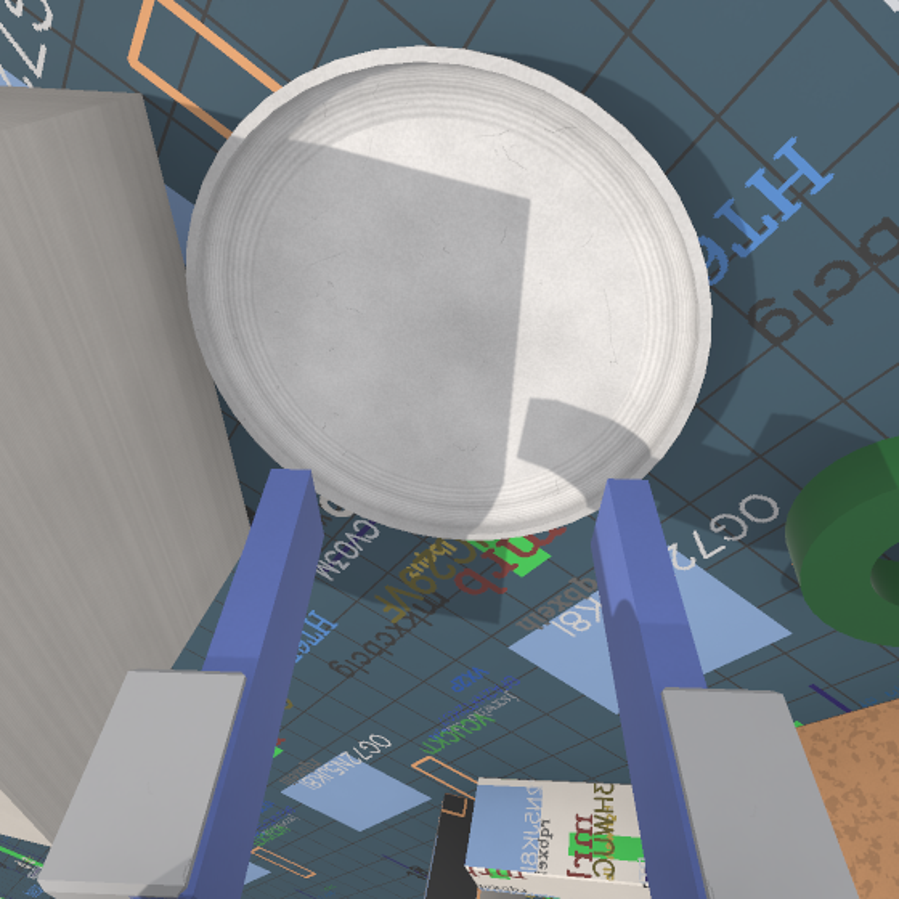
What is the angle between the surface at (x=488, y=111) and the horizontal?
22 deg.
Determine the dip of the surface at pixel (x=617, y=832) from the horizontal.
90 deg.
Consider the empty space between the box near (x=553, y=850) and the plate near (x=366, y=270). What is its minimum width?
18 cm.
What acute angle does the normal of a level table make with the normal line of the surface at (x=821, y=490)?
90 deg.
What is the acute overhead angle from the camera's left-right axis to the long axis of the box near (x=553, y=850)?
18 deg.
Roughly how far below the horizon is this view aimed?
51 deg.
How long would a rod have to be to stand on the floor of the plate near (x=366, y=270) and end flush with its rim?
1 cm.
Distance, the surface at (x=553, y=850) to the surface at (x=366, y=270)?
28 cm.
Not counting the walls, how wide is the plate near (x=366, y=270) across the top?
13 cm.
